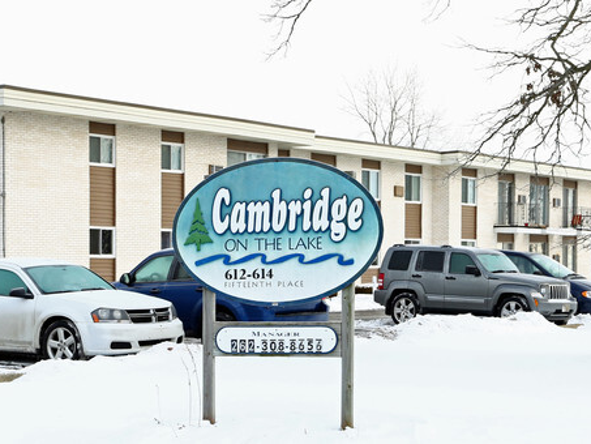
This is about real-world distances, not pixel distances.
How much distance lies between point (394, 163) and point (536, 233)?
10.6m

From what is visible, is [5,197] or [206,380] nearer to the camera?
[206,380]

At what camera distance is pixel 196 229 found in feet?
27.4

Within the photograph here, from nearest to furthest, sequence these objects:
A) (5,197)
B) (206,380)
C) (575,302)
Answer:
(206,380) < (575,302) < (5,197)

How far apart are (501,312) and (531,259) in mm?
4004

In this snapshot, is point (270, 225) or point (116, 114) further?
point (116, 114)

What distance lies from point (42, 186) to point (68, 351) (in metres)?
17.1

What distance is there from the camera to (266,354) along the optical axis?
26.2ft

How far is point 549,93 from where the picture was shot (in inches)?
530

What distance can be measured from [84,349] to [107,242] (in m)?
18.6

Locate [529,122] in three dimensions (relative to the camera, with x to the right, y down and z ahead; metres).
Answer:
(3.46, -1.48, 13.74)

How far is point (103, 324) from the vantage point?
42.3 feet

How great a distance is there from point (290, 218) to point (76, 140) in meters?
22.9

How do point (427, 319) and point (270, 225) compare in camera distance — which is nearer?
point (270, 225)

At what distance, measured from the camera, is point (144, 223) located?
3198 cm

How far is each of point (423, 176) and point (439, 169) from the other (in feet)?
3.80

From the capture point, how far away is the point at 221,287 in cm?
826

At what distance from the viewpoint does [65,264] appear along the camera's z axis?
14779 mm

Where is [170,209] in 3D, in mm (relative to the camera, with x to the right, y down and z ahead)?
(-4394, -435, 32917)

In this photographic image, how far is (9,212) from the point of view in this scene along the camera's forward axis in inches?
1109

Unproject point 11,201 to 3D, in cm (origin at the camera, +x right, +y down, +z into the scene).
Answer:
(-852, -61, 2823)

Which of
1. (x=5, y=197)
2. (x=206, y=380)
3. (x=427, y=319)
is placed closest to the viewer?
(x=206, y=380)

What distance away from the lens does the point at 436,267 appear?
70.2 feet
